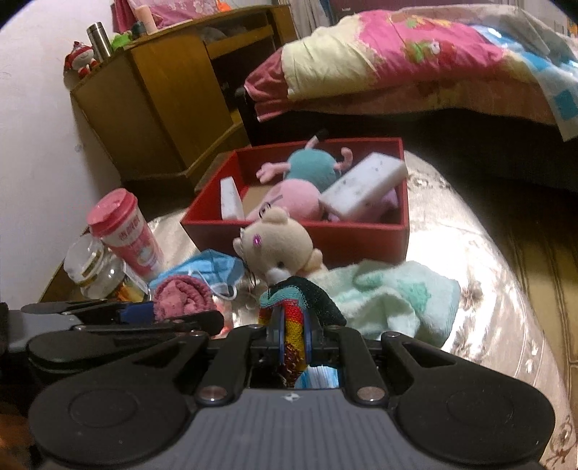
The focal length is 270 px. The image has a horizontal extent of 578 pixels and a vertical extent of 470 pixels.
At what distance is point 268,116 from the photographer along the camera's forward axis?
53.2 centimetres

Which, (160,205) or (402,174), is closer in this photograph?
(402,174)

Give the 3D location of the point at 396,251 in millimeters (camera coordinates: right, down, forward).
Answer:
(107, 0, 264)

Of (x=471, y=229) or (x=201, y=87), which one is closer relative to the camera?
(x=471, y=229)

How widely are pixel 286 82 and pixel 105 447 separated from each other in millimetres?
594

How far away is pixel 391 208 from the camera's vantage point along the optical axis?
31.3cm

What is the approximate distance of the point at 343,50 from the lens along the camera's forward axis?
1.300ft

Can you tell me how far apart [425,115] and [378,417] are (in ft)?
1.801

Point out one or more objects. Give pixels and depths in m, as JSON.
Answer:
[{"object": "striped multicoloured sock", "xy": [294, 307], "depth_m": 0.126}, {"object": "shiny tablecloth", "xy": [481, 260], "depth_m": 0.266}, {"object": "mint towel", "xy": [394, 297], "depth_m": 0.218}, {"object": "wooden cabinet", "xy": [173, 93], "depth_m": 0.715}]

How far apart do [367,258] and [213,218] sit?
9.30 inches

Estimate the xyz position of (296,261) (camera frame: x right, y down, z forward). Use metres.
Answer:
(0.004, 0.009, 0.254)

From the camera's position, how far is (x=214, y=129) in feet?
3.091

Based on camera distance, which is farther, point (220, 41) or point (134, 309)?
point (220, 41)

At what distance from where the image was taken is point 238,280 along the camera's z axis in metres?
0.290

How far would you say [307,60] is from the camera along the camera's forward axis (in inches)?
16.97

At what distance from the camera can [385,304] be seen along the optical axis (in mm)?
222

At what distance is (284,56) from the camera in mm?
458

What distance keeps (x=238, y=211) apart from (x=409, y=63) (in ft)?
1.288
